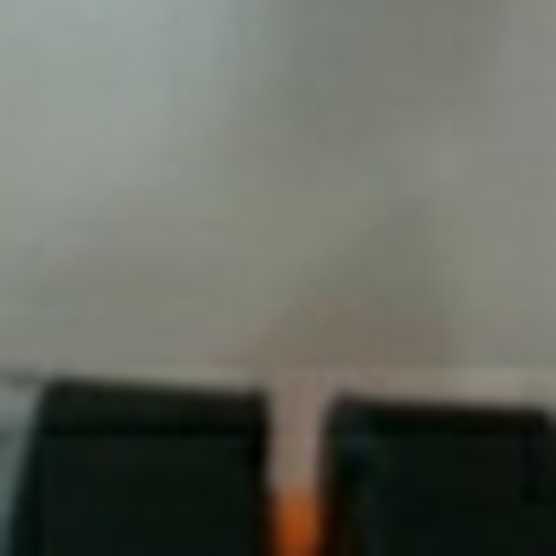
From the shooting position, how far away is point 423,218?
0.267 feet

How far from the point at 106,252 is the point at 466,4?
27mm

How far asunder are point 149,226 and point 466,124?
0.067 ft

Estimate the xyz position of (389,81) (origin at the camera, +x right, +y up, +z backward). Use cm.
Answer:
(0.7, 1.2, -7.9)

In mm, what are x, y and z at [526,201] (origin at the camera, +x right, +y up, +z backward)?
(16, 5, -82)

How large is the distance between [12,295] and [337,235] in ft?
0.07

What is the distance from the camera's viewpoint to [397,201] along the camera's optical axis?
0.08 meters

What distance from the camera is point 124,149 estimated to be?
0.259 feet

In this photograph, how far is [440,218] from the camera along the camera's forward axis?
0.268 ft

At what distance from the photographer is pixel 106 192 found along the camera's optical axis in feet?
0.26

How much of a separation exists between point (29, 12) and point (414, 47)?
23 mm

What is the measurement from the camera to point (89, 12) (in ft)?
0.25

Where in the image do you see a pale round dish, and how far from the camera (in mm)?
(218, 72), 78 mm

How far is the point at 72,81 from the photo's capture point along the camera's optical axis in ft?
0.26

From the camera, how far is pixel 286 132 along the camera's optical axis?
0.08 meters
